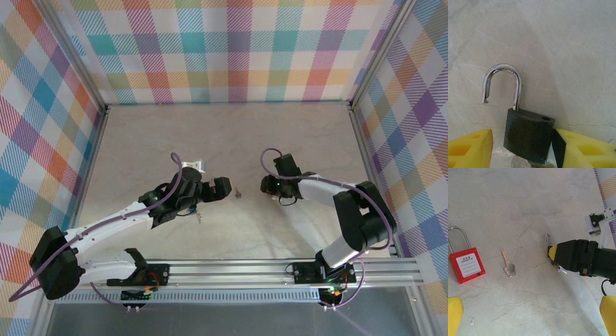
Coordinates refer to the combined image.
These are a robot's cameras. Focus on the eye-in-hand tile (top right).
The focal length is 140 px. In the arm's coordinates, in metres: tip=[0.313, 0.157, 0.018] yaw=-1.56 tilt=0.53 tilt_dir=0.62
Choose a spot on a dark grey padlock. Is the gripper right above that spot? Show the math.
Dark grey padlock: pixel (529, 135)
Where the gripper would land: (523, 136)
Gap right in the picture ~ 0.005 m
Gap up in the picture ~ 0.004 m
Picture right, in the arm's axes = (cos(yaw), sin(yaw)) = (cos(-1.56), sin(-1.56)) = (0.011, -1.000)
Picture up, in the arm's axes = (-sin(yaw), cos(yaw)) = (1.000, 0.011)
Move = gap right * picture right + gap up * picture up = 0.005 * (0.011, -1.000) + 0.004 * (1.000, 0.011) = (0.004, -0.005) m
Goal = tip + move = (0.313, 0.157) + (0.004, -0.005) = (0.317, 0.152) m
Length of the move = sqrt(0.004**2 + (-0.005)**2) = 0.006 m
Lined up (within 0.02 m)? 0.006 < 0.02, so yes
